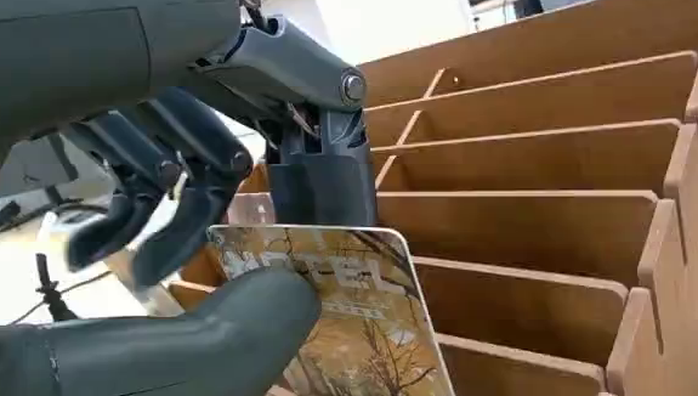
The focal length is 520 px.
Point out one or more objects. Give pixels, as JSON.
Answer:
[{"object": "card", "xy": [362, 338]}, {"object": "rack", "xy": [574, 153]}]

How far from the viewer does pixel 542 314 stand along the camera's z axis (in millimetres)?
141

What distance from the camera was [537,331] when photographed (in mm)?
145

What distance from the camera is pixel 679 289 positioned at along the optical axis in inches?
5.20

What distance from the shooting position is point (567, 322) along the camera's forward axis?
137 mm

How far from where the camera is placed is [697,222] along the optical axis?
0.472ft
